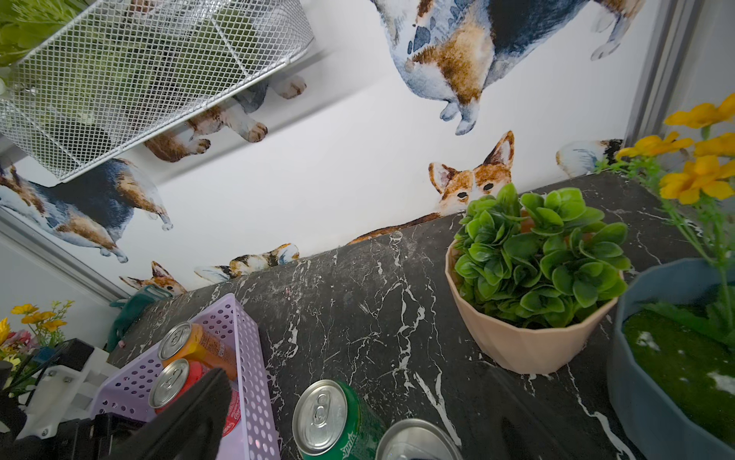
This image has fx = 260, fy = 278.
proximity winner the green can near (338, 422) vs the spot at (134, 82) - the green can near (338, 422)
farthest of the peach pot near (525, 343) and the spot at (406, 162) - the spot at (406, 162)
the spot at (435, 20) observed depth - 34 cm
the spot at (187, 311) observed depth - 63 cm
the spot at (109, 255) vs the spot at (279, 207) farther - the spot at (109, 255)
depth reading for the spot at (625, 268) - 18 cm
